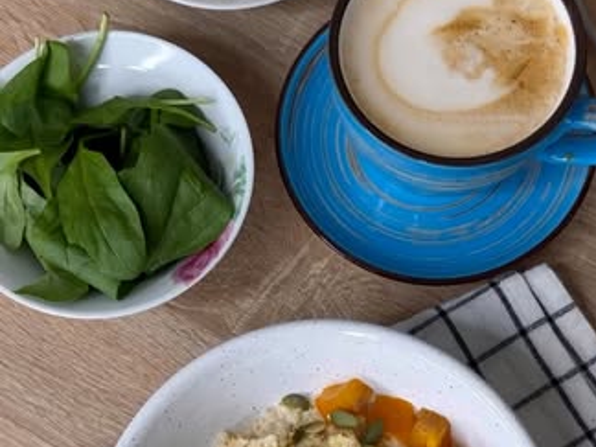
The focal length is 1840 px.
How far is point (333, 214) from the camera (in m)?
0.806
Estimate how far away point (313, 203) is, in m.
0.807
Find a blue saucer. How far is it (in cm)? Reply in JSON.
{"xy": [398, 216], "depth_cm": 80.5}
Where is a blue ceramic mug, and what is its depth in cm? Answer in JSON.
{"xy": [543, 142], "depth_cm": 74.3}
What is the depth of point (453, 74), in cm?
76.7
